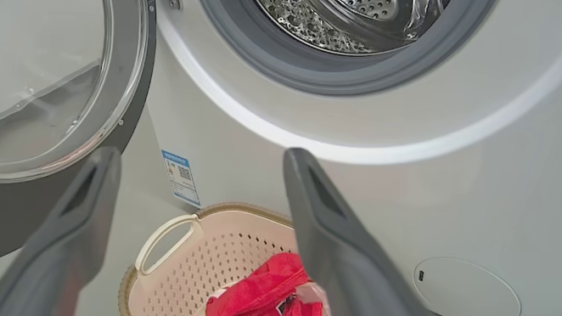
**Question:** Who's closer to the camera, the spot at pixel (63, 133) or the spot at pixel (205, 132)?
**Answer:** It looks like the spot at pixel (63, 133) is nearer.

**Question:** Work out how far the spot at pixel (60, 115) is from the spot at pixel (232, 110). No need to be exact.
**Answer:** Looks like 26cm.

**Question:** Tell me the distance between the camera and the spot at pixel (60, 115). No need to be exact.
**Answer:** Depth: 36cm.

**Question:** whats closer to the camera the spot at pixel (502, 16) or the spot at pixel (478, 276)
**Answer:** That would be the spot at pixel (502, 16).

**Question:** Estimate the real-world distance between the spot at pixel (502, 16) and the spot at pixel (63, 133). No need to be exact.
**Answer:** approx 39cm

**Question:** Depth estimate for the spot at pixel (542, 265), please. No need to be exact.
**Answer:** Maybe 47cm.

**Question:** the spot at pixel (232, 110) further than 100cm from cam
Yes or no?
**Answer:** No

